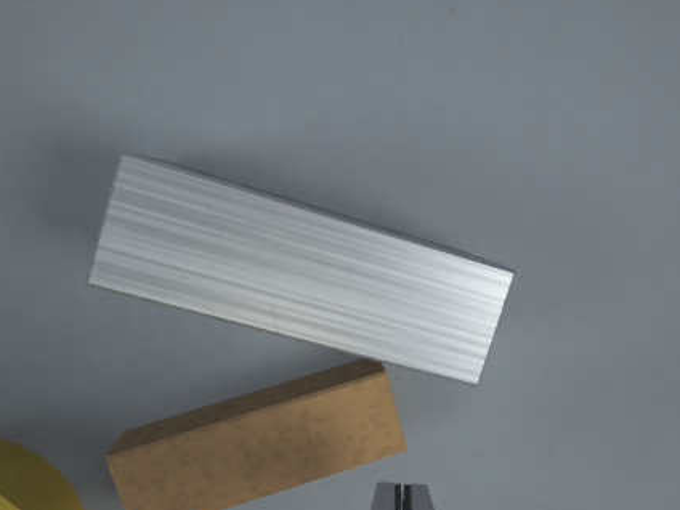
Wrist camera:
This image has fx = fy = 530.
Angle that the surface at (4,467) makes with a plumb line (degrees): 0
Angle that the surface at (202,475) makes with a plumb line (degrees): 90
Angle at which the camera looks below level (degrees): 82
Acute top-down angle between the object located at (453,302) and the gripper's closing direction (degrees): 15
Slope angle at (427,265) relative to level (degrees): 0
